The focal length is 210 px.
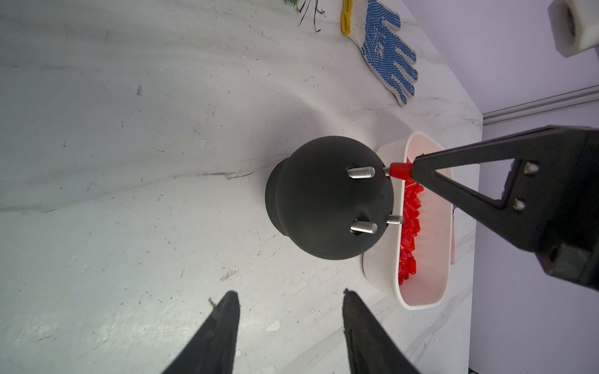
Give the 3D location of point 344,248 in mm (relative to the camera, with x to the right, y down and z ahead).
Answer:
(43, 51, 181)

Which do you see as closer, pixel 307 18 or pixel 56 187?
pixel 56 187

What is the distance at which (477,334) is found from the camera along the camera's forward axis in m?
0.595

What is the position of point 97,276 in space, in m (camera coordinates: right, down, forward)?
(-0.155, 0.068, 0.166)

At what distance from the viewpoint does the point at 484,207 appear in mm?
142

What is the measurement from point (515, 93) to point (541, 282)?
487 mm

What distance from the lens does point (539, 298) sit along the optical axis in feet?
1.733

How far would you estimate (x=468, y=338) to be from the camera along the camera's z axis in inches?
21.81

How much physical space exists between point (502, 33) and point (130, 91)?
0.717 meters

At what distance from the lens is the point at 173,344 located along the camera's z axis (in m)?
0.192

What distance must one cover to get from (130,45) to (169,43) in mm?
32

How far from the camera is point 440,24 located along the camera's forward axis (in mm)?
480

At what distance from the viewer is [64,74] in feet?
0.524

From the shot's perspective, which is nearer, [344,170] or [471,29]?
[344,170]

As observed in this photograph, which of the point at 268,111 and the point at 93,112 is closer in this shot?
the point at 93,112

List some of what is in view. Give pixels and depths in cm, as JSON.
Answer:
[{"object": "blue-dotted glove", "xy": [385, 51], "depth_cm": 38.4}]

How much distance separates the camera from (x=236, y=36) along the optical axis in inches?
9.27

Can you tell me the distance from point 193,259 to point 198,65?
0.181 m
